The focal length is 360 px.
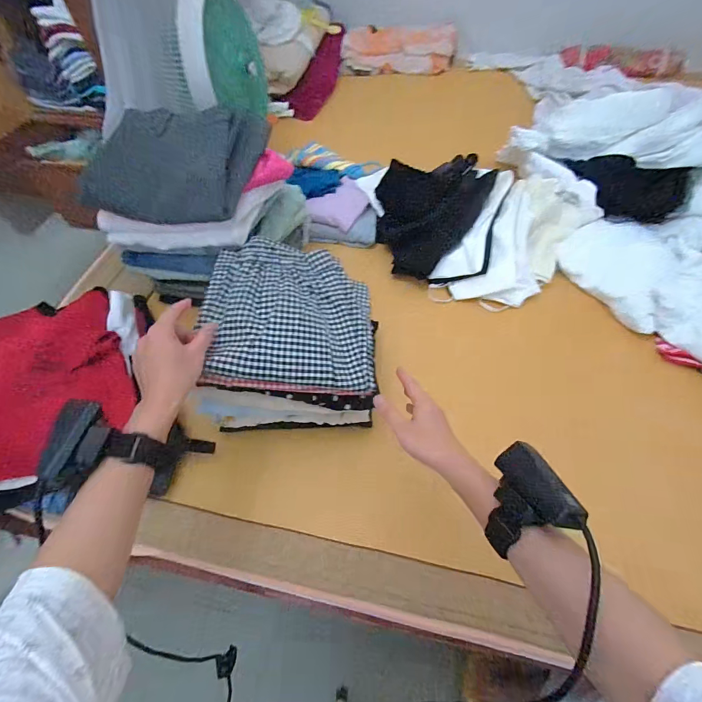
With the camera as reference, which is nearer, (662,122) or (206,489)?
(206,489)

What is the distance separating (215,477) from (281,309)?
0.29m

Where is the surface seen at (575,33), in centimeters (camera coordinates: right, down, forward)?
(106.7, -151.2, 169.4)

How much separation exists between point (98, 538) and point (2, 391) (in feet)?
1.42

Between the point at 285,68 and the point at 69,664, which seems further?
the point at 285,68

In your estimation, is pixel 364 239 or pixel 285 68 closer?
pixel 364 239

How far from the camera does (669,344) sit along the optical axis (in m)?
0.65

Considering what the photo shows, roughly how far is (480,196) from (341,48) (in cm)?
93.5

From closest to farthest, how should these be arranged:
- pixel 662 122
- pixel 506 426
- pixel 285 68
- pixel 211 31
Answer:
pixel 506 426, pixel 211 31, pixel 662 122, pixel 285 68

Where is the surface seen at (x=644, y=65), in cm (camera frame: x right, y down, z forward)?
(95.9, -93.3, 116.3)

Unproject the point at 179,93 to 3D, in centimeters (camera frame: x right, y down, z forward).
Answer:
(-37.2, -55.9, 77.2)

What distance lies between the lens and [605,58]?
1166mm

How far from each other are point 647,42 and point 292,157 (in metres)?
1.66

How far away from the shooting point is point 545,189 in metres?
0.76

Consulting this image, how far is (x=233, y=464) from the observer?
572mm

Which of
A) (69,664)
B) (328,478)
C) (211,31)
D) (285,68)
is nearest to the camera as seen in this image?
(69,664)

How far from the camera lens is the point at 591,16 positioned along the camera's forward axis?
5.370 ft

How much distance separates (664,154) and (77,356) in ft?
3.72

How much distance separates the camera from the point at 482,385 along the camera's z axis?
541 mm

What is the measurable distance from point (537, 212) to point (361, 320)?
48.2 centimetres

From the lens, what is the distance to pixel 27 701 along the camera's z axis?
19.9cm

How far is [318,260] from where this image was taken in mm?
542

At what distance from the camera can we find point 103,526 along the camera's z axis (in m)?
0.29
